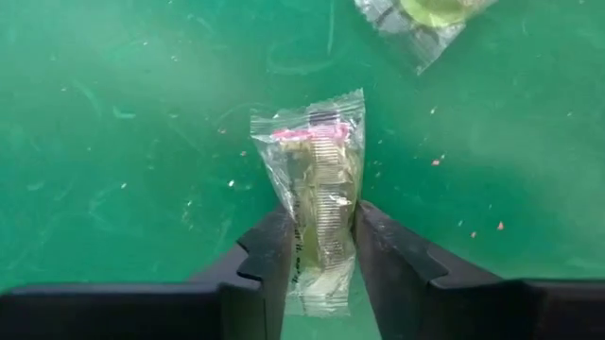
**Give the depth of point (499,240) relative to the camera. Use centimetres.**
Approx. 10.2 cm.

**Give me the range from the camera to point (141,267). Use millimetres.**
Approx. 128 mm.

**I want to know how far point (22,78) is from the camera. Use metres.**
Approx. 0.126 m.

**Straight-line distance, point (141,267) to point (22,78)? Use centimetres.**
Approx. 9.2 cm.

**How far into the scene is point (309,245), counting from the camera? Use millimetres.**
Approx. 101 mm.

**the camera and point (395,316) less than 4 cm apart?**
No.

